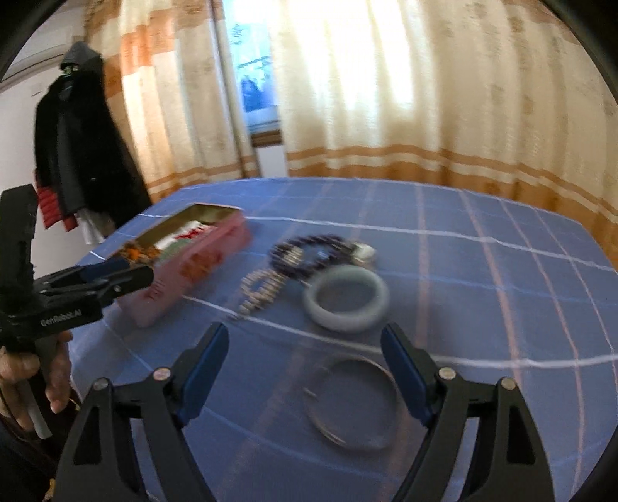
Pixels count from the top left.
Query: Depth check: which is nearer the camera, point (x=257, y=82) or point (x=416, y=398)? Reply in plain English.
Result: Point (x=416, y=398).
Query: How far apart are point (x=257, y=82) and point (x=382, y=161) in real space, point to point? Reply in plain English.
Result: 1.27 m or so.
Query: Estimate the camera's range to point (x=132, y=309). Reply in plain English.
Result: Somewhere near 0.20 m.
